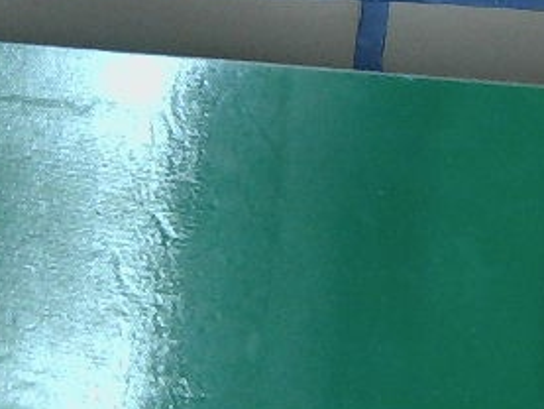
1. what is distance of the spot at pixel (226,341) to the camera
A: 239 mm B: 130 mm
A
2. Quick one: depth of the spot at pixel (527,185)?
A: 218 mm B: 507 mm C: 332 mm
A
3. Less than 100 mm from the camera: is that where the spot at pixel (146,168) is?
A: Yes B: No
B
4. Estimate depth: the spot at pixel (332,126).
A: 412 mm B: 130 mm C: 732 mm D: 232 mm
D
